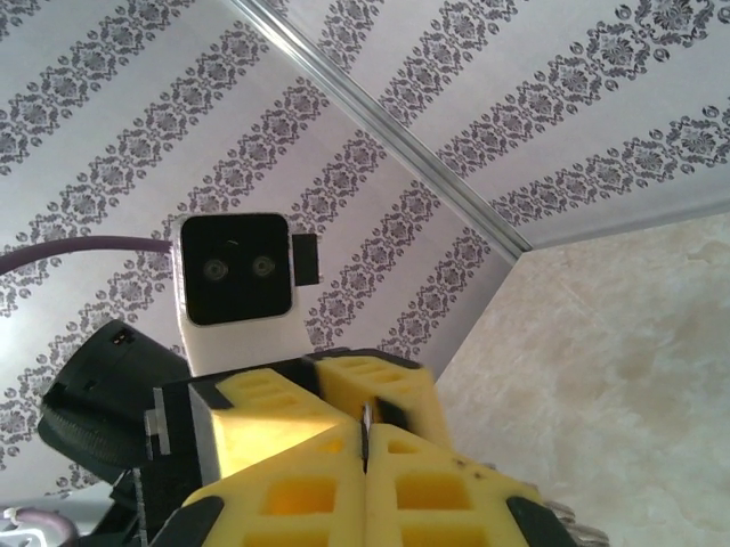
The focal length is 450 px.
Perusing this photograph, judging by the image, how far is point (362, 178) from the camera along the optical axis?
801 millimetres

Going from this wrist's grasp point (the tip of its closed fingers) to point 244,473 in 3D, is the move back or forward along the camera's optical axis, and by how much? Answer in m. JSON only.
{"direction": "back", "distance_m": 0.023}

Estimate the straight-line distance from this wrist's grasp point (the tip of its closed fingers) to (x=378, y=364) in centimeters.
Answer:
5.9

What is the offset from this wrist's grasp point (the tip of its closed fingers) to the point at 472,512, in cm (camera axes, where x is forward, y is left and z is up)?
(-3.3, -1.4, 0.4)

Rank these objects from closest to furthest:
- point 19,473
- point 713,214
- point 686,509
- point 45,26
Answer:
1. point 686,509
2. point 713,214
3. point 19,473
4. point 45,26

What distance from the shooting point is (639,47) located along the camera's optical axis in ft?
1.428

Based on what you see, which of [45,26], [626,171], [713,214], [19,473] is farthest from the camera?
[45,26]

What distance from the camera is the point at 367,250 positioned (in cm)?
79.5

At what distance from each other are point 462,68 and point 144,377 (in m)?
0.558

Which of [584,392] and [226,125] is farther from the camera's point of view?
[226,125]

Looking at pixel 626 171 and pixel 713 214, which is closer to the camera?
pixel 713 214

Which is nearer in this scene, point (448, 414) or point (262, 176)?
point (448, 414)

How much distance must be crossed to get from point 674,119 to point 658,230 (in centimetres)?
13.7

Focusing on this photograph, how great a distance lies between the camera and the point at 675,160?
507 millimetres

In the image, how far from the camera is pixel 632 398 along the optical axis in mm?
412

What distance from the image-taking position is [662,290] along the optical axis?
47.3cm

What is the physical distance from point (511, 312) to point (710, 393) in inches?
13.87

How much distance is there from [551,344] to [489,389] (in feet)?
0.342

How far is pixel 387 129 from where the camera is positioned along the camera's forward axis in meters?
0.799

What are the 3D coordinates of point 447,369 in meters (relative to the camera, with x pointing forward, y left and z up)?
(0.750, -0.138, -0.153)

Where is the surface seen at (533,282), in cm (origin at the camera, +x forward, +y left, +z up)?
(71.6, -26.9, -0.6)

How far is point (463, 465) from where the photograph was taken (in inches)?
2.85

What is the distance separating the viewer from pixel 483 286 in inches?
33.55

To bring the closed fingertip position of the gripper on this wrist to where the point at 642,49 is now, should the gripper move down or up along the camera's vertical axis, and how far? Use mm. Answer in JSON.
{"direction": "up", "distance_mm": 260}

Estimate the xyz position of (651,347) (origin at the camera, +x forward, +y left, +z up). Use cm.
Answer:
(43.4, -28.0, -6.7)

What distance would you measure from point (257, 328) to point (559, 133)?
0.545m

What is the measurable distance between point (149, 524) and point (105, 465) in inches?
4.09
